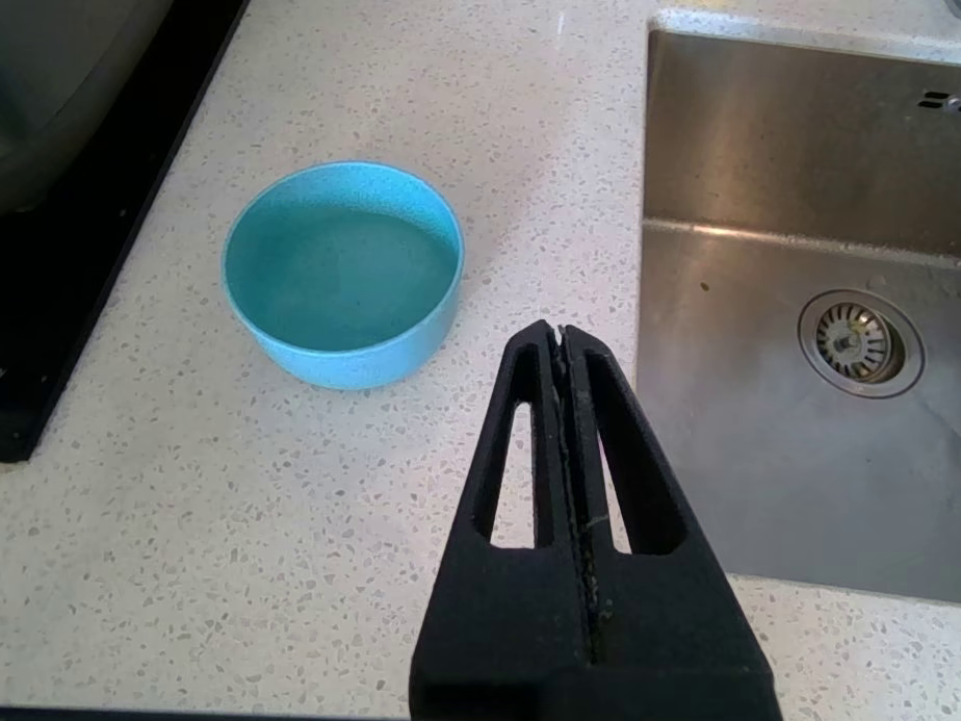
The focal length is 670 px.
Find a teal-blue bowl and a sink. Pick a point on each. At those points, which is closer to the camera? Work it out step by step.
Teal-blue bowl: pixel (341, 271), depth ~ 37.8 cm
Sink: pixel (865, 332), depth ~ 50.7 cm
Compare the depths: 37.8 < 50.7
Closer: teal-blue bowl
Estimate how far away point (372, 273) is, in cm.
38.0
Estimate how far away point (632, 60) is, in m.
0.471
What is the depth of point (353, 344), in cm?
36.0
